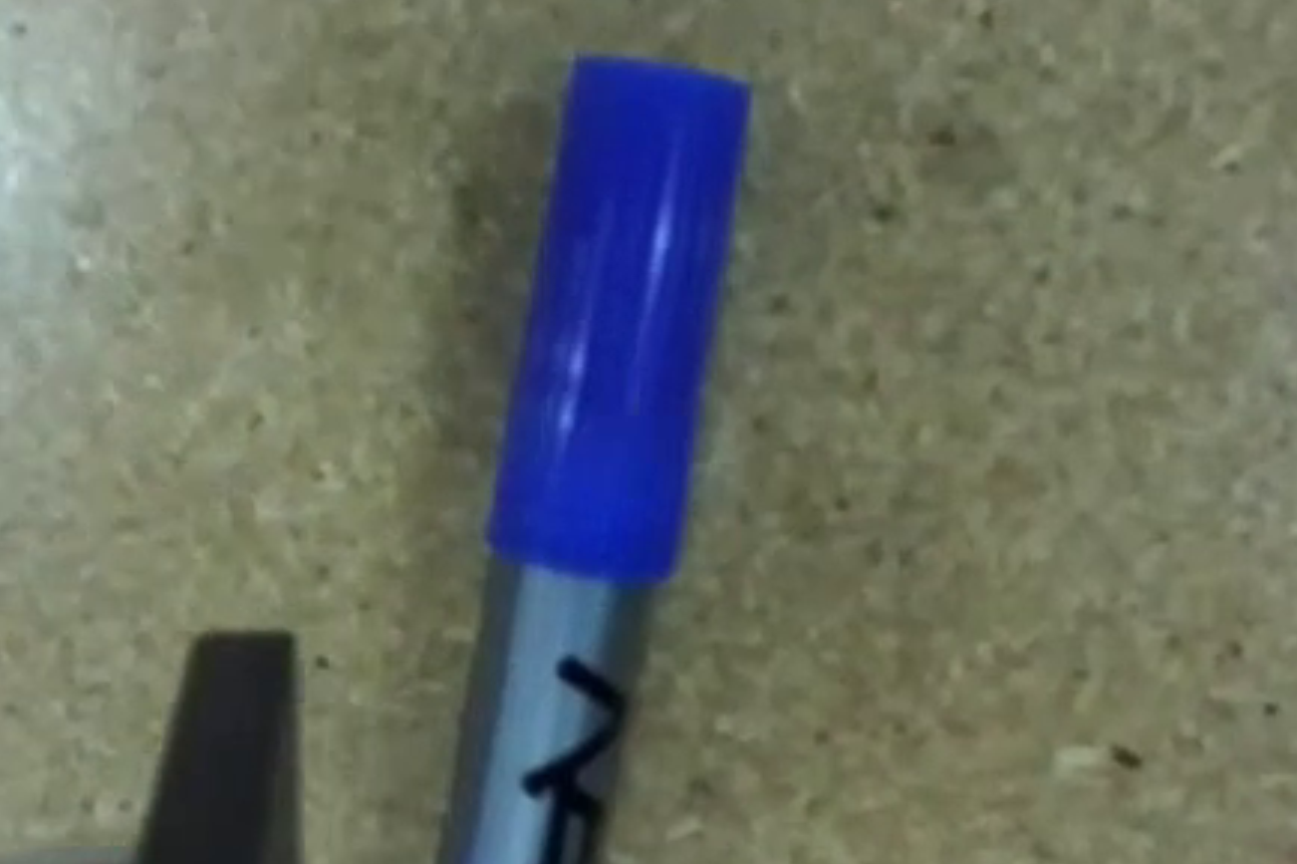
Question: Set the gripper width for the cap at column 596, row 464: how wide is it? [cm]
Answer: About 1.7 cm, judging by the image.

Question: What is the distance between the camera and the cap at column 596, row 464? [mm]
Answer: 199 mm, roughly.

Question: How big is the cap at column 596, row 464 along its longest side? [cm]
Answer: 4.6 cm end to end.

